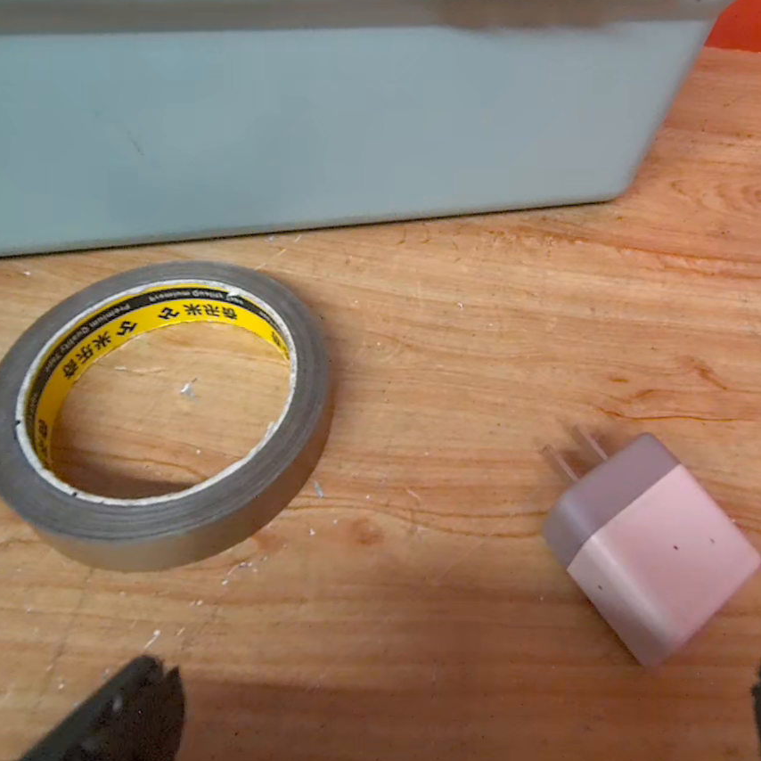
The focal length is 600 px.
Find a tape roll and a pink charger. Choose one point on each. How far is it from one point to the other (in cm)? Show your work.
Tape roll: at (180, 527), depth ≈ 15.8 cm
Pink charger: at (650, 545), depth ≈ 16.1 cm
Gap across the image ≈ 12.5 cm
Depth gap = 16.1 − 15.8 = 0.3 cm
Distance = √(gap across the image² + depth gap²) = √(12.5² + 0.3²) = 12.5 cm
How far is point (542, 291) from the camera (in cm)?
25.0
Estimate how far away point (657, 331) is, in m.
0.244
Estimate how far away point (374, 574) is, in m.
0.174
